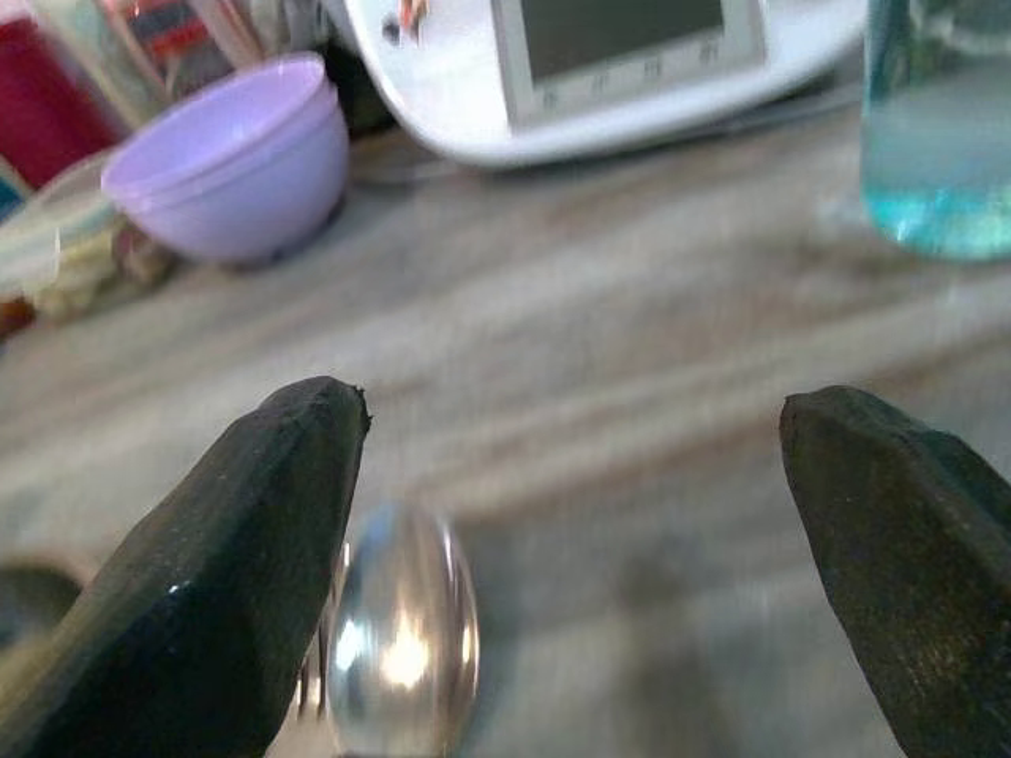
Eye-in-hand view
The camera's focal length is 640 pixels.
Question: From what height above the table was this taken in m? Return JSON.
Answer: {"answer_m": 0.153}

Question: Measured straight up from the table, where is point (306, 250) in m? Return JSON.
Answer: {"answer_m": 0.000}

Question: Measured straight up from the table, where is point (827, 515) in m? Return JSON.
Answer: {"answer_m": 0.068}

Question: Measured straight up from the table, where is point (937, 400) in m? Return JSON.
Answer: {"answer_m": 0.000}

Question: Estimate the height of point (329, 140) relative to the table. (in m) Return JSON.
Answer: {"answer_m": 0.049}

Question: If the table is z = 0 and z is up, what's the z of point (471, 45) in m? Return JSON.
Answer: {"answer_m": 0.070}

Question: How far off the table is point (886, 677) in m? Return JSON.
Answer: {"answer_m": 0.065}

